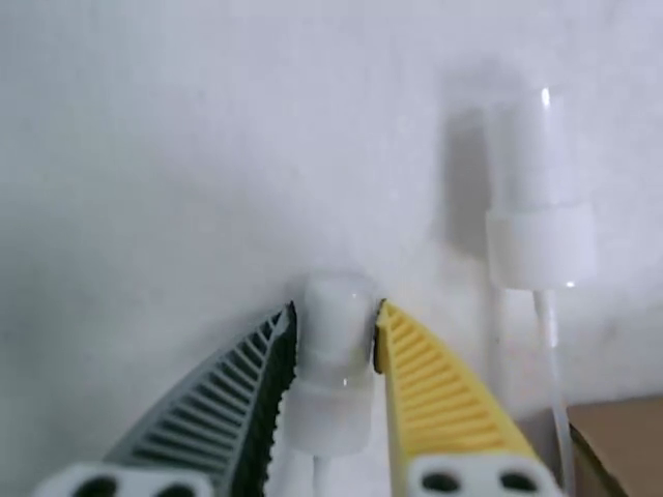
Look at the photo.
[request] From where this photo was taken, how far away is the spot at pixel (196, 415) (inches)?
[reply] ~3.7 inches
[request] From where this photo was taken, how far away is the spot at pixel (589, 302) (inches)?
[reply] ~5.0 inches
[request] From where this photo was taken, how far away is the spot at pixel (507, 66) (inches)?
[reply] ~4.6 inches
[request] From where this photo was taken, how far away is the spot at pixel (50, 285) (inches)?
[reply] ~5.1 inches
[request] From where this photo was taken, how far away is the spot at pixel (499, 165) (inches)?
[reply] ~4.6 inches
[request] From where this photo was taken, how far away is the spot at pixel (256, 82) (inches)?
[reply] ~4.6 inches
